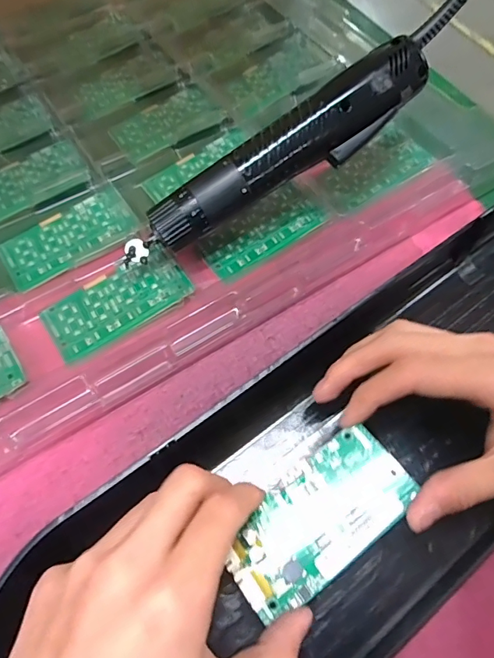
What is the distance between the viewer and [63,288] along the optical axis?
0.318 metres

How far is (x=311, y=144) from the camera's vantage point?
0.941 feet

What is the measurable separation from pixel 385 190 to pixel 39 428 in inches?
11.57

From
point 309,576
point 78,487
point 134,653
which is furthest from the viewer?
point 78,487

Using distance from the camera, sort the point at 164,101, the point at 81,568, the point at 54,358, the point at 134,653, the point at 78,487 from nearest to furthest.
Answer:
the point at 134,653 → the point at 81,568 → the point at 78,487 → the point at 54,358 → the point at 164,101

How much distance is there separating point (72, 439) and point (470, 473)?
0.695 feet

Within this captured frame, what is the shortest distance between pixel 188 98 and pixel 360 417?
0.317m

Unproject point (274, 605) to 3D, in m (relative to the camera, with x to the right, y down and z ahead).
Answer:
(0.012, 0.125, 0.211)

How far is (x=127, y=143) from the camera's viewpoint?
1.262 feet

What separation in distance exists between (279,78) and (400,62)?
172 mm

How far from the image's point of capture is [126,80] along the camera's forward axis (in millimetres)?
422

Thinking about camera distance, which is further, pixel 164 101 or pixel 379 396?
pixel 164 101

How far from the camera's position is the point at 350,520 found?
0.737 ft

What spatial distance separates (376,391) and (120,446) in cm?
14.8

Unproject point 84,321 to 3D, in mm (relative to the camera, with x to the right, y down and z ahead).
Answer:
(-106, -5, 303)

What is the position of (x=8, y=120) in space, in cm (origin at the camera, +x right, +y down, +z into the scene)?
(-19.8, -17.3, 38.7)

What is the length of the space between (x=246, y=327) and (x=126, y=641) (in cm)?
19.2

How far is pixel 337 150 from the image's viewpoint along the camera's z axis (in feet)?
0.958

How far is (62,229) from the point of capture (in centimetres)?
33.7

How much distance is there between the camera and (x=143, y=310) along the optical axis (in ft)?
0.997

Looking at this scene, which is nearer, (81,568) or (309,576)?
(81,568)

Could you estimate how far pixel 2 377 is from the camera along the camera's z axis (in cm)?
27.7

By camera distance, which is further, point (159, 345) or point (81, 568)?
point (159, 345)
